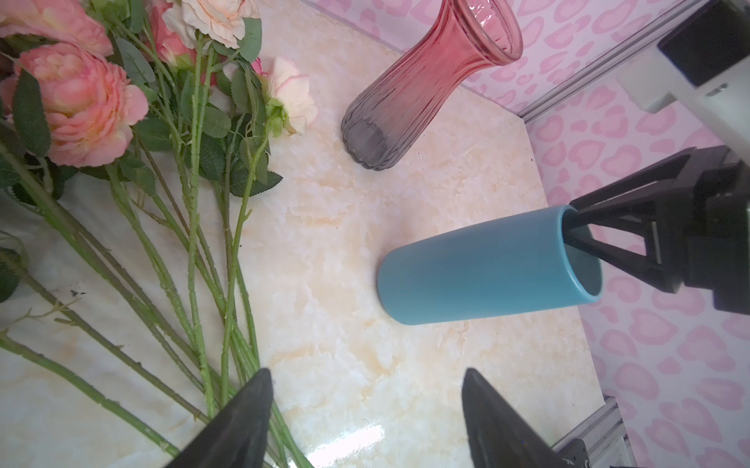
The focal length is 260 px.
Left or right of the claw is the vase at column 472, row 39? right
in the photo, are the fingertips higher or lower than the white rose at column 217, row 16 lower
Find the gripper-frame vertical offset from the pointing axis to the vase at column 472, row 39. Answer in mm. 126 mm up
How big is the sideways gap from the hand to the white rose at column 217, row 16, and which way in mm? 132 mm to the left
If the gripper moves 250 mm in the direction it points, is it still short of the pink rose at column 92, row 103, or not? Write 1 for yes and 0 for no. 0
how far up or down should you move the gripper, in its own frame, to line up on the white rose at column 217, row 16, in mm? 147 mm up
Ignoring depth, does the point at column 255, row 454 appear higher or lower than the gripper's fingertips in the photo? lower
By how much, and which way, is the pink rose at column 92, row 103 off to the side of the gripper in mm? 176 mm to the left
